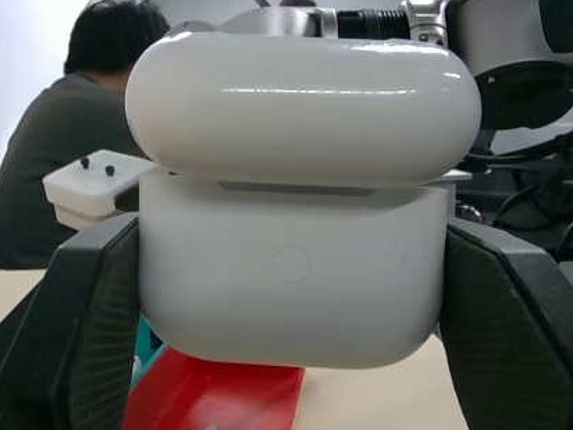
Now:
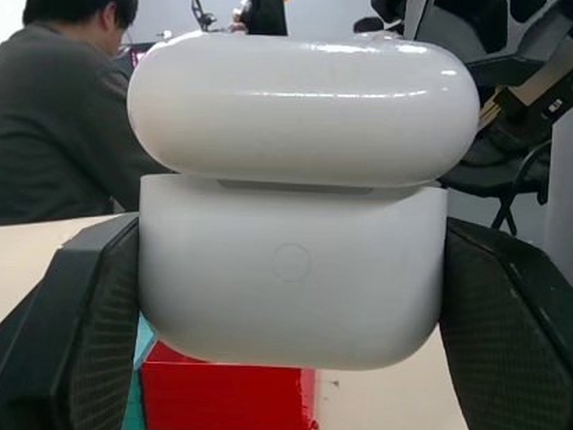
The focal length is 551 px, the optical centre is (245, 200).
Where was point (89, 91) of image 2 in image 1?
[122, 139]
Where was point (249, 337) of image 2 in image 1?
moved
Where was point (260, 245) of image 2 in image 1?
moved
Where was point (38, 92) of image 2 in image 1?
[73, 138]
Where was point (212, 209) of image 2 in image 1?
moved
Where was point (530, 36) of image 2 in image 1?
moved
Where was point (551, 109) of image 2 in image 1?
moved
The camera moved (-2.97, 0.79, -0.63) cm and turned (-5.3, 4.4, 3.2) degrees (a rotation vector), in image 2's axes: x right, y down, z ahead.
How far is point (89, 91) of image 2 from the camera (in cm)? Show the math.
Match in image 1: (122, 139)
Lens distortion: small
Corrected for the turn = (122, 139) rotated by (5.3, -4.4, -3.2) degrees = (70, 93)
Parallax in x = 70 - 89 = -19 px
Pixels from centre = 70 - 245 = -175 px
Depth = (focal length * move right - pixels from centre * move ahead) / parallax = (551 * (-2.97) - (-175) * (-0.63)) / (-19) = (-1636.47 - 110.25) / (-19) = -1746.72 / (-19) = 91.9 cm
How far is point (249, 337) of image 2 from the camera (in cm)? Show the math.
Match in image 1: it moved, so can't triangulate
Depth by eye ~ 8.4 cm
